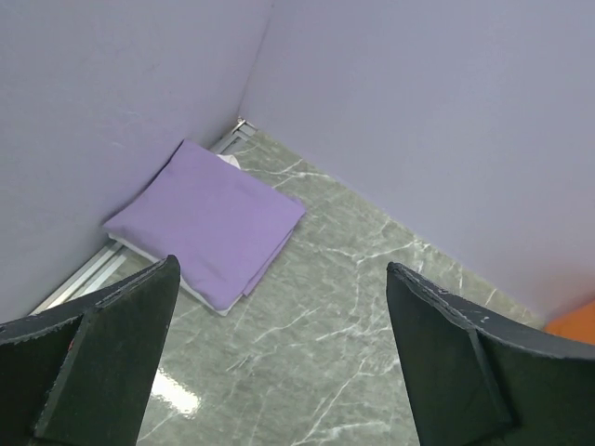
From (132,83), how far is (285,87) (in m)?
0.371

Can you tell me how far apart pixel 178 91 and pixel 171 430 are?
0.440 metres

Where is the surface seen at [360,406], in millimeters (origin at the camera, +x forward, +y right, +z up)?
(545, 97, -273)

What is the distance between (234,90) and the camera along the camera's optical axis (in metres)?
0.686

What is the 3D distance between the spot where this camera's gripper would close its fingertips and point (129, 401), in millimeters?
70

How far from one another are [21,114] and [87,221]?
8.38 inches

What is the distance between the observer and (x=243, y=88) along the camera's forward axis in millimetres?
722

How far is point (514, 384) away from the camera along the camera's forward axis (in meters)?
0.062

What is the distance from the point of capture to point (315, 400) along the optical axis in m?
0.527

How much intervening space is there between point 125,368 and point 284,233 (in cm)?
49.6

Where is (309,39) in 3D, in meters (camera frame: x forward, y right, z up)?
(0.631, 0.023, 0.324)

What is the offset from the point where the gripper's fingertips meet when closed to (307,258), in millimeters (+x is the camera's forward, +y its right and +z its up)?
(505, 26, -42)

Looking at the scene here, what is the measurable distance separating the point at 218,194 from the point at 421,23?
0.406 metres

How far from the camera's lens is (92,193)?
0.451m

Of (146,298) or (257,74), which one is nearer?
(146,298)

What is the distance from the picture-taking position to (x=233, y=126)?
79.6 centimetres

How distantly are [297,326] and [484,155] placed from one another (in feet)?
1.420

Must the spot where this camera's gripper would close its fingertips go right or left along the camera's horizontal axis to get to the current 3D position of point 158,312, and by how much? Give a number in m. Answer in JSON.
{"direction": "left", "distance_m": 0.042}

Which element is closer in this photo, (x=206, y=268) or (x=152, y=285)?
(x=152, y=285)

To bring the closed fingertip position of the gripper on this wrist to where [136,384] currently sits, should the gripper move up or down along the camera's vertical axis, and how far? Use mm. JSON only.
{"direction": "down", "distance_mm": 31}

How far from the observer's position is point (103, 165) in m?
0.439

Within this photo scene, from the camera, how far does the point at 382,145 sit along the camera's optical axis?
69.9 cm

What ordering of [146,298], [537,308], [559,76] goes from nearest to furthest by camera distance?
[146,298] < [559,76] < [537,308]

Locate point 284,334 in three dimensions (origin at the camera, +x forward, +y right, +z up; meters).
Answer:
(0.562, -0.019, -0.169)

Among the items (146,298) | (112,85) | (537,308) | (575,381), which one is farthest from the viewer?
(537,308)

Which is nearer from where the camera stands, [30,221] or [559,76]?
[30,221]

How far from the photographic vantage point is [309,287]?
0.624 metres
